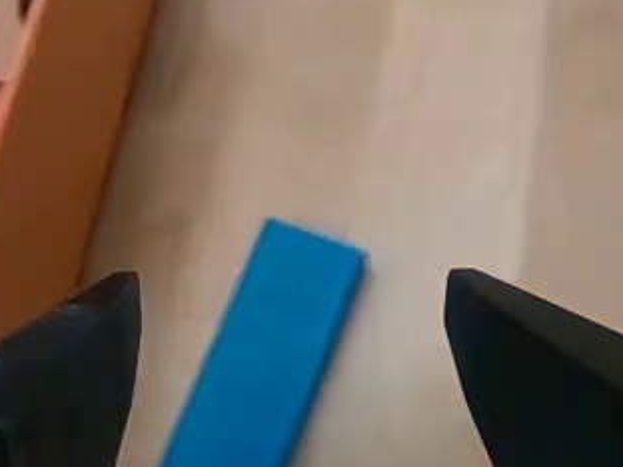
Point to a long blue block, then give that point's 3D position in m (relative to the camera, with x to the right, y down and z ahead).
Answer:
(258, 382), at (-0.014, 0.038, 0.167)

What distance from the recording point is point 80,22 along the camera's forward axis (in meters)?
0.15

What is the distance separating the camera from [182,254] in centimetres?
19.3

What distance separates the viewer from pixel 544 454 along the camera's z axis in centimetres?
8.4

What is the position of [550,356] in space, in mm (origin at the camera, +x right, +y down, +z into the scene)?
(28, 14, 82)

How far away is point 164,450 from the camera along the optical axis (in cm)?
17.7

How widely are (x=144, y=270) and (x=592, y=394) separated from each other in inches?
5.65

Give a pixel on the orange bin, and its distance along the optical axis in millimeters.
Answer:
(48,132), 146 millimeters

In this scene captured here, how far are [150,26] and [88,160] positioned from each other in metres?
0.07

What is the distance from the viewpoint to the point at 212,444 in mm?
163

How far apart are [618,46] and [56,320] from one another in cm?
18.0

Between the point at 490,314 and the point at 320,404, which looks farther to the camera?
the point at 320,404

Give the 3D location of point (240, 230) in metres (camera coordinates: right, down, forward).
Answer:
(-0.022, -0.001, 0.194)

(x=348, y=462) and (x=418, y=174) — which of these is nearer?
(x=348, y=462)

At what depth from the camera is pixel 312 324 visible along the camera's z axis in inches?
6.68

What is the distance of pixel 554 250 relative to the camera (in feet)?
0.59

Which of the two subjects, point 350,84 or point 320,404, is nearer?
point 320,404

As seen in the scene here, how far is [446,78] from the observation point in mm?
201

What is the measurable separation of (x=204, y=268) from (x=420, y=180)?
0.07 meters
